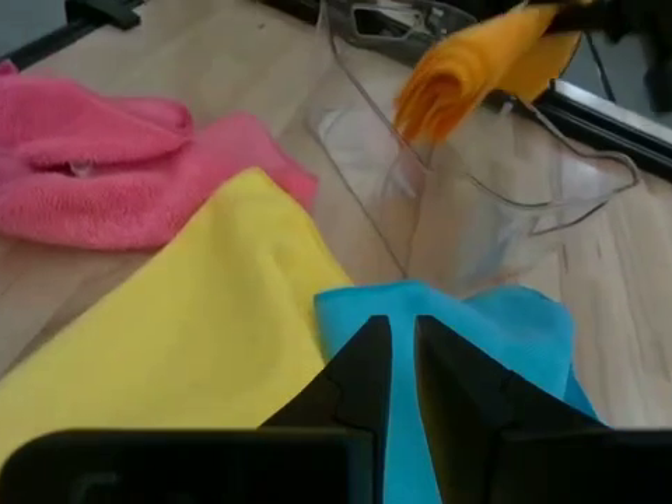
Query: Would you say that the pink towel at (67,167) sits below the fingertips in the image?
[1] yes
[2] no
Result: [2] no
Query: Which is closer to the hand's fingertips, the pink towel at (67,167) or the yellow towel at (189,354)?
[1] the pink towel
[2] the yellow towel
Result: [2] the yellow towel
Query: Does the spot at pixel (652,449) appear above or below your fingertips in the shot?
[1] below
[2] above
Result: [1] below
